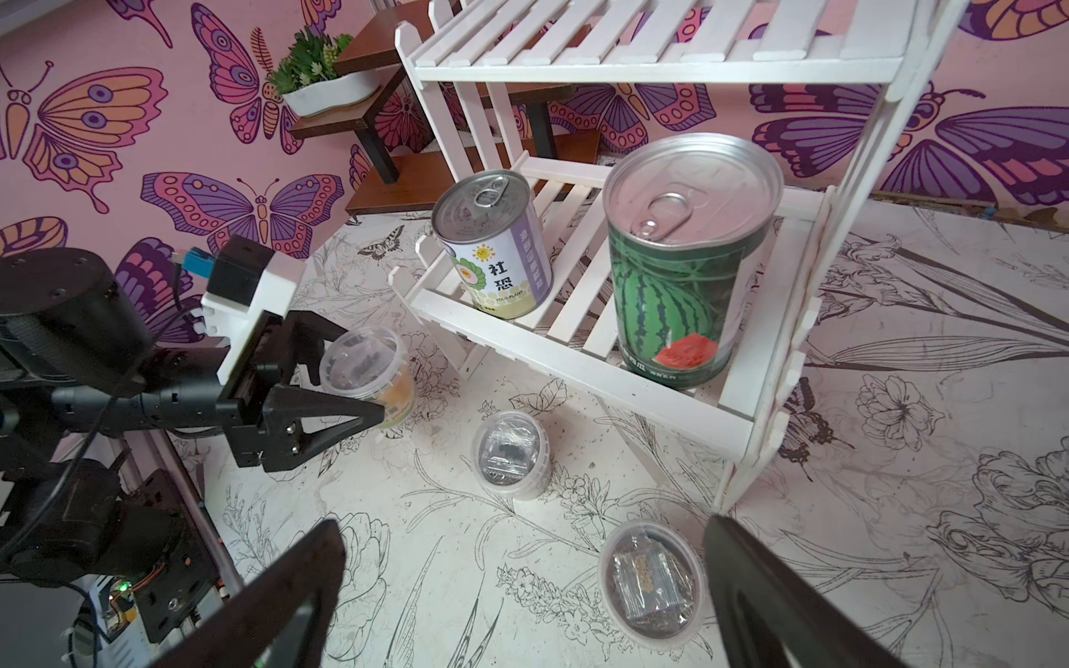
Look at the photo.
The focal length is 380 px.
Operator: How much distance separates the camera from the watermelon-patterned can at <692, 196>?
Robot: I'd say 0.172 metres.
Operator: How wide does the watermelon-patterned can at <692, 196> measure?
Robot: Maybe 0.068 metres.
